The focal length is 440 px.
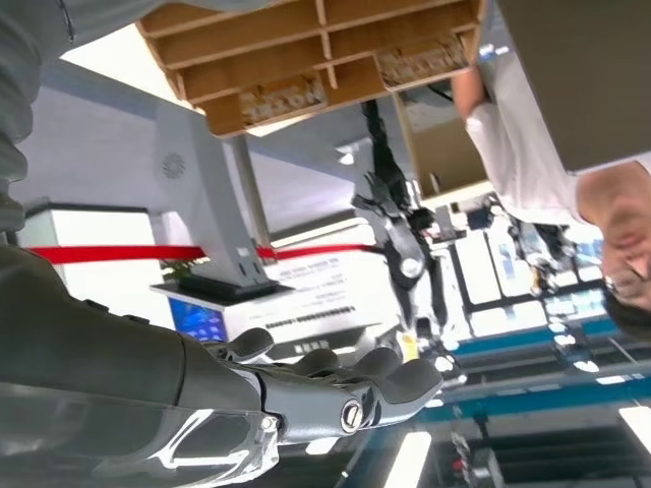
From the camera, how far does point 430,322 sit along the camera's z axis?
1.982 metres

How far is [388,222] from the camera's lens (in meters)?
2.005

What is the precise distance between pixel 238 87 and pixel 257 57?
0.084 feet

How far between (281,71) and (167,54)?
0.248 ft

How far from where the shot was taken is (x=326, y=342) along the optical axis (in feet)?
27.594

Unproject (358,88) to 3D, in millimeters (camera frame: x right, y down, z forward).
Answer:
(24, -114, 324)

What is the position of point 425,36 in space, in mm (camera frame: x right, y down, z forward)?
(68, -142, 301)

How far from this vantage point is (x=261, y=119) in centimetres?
31.5

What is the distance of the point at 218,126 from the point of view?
12.84 inches

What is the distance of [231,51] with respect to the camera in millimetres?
287

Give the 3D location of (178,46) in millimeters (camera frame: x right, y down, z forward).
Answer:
(-95, -128, 283)

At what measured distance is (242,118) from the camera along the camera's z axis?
319 mm

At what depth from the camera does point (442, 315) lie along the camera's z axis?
6.753 feet

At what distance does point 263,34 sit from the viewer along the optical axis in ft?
0.937
